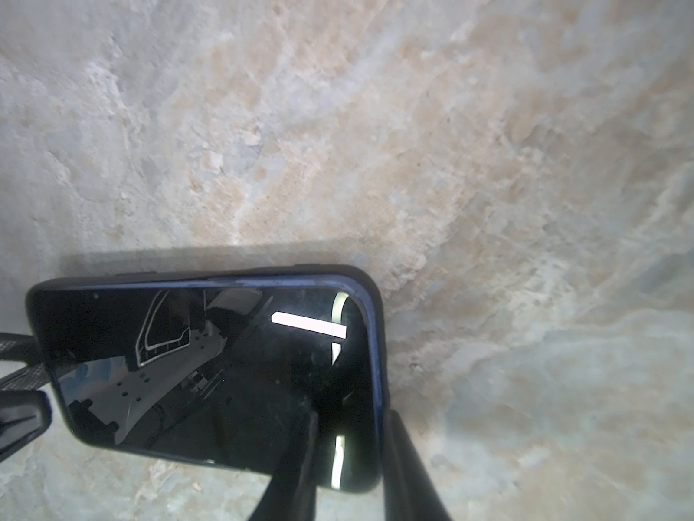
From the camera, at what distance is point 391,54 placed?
8.4 centimetres

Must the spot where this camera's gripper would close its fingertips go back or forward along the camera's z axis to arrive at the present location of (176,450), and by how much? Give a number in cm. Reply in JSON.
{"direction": "forward", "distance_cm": 2.2}

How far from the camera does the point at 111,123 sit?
0.362 ft

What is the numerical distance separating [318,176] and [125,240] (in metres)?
0.086

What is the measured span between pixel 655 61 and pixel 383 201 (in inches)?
2.88

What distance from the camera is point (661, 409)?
0.283ft

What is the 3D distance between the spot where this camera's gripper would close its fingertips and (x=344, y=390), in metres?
0.013

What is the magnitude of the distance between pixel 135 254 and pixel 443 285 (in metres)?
0.120

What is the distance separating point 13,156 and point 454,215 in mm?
181

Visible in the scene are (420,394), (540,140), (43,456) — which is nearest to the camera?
(540,140)

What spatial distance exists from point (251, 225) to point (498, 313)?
0.088 metres

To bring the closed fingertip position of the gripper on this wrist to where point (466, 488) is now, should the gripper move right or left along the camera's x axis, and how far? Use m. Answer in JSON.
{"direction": "right", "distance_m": 0.044}

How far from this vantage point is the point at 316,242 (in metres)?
0.101

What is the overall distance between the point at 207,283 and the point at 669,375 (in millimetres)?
142

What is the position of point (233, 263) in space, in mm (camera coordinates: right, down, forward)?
(-43, 1, 110)

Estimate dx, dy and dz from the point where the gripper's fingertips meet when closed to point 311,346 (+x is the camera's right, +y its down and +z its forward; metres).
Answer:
(-0.010, -0.025, -0.002)

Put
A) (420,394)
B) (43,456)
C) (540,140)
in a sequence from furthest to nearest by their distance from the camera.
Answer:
(43,456)
(420,394)
(540,140)

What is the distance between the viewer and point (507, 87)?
79 mm

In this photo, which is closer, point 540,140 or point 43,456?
point 540,140

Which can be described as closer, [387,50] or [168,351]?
[387,50]

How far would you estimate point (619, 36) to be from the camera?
0.072 metres

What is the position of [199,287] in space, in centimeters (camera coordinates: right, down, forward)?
(-5.0, 0.8, 9.8)

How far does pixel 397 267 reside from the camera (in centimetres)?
9.6

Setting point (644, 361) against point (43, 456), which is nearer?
point (644, 361)

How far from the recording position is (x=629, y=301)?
0.083 m

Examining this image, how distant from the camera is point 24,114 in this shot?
119mm

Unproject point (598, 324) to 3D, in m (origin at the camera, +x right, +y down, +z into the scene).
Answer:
(0.074, 0.018, 0.086)
